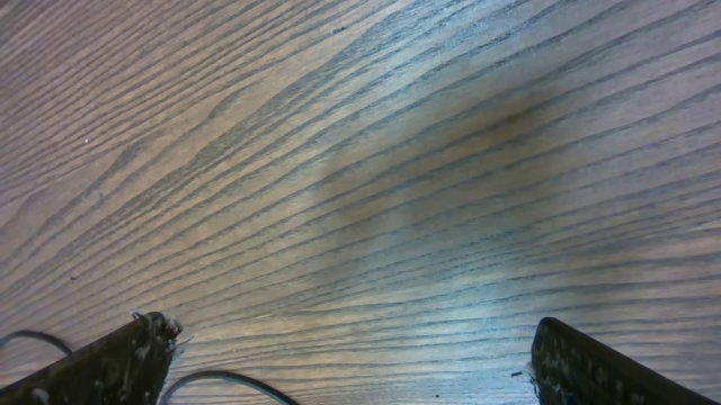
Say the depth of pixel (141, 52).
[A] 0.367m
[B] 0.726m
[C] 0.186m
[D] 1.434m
[C] 0.186m

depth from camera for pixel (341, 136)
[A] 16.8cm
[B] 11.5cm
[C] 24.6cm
[A] 16.8cm

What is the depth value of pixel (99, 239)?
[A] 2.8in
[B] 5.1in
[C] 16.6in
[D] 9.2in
[D] 9.2in

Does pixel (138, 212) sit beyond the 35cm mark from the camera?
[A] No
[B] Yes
[A] No

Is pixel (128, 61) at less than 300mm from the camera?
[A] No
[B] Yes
[B] Yes

